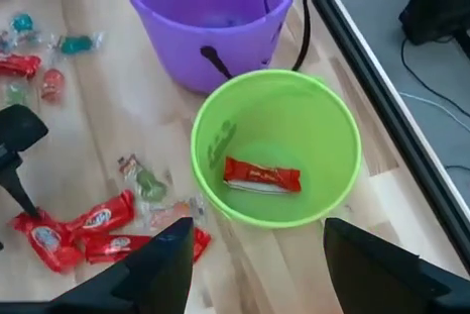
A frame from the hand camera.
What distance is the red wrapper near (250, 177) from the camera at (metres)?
Around 0.375 metres
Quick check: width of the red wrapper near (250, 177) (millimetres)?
Around 29 millimetres
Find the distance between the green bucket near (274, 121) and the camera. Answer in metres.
Around 0.369 metres
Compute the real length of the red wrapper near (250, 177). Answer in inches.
Around 3.4 inches
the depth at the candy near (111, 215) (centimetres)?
Around 36.3 centimetres
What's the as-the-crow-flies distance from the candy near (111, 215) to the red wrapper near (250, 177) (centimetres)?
Around 16.1 centimetres
